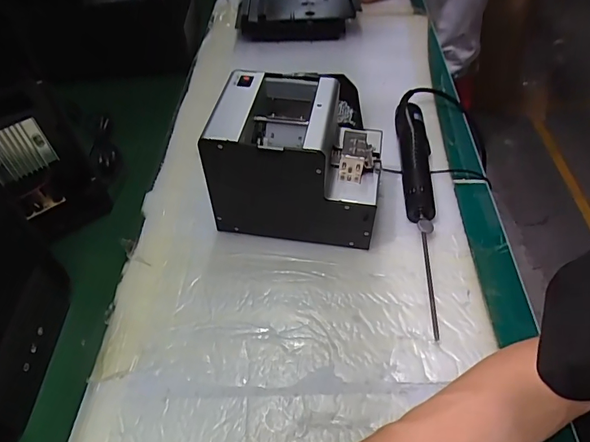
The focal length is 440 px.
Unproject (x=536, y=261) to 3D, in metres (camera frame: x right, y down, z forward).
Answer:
(0.743, 0.126, 1.368)

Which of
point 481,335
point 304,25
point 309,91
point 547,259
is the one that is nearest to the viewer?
point 481,335

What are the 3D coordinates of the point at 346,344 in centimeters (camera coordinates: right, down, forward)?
(5.1, 12.0, 43.4)

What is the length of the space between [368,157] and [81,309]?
1.159ft

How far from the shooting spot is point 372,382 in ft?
1.344

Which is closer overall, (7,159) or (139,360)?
(139,360)

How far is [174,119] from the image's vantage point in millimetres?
684

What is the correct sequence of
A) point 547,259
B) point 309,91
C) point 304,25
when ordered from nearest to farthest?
point 309,91 < point 304,25 < point 547,259

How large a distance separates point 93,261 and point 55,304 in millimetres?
78

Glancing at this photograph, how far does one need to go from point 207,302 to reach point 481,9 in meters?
1.072

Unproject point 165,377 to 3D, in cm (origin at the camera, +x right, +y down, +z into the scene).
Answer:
(-12.2, 14.7, 41.7)

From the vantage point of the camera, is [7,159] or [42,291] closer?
[42,291]

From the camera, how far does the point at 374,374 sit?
16.33 inches

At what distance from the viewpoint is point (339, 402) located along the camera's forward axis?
1.308ft

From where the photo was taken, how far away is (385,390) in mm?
406

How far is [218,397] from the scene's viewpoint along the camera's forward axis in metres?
0.403

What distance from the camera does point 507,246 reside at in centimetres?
52.0

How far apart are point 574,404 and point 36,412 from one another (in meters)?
0.467

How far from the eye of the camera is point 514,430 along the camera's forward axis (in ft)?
1.114

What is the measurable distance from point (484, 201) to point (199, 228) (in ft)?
1.184

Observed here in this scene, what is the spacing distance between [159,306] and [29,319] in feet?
0.395

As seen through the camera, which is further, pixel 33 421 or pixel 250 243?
pixel 250 243

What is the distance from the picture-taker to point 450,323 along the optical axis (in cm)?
44.5
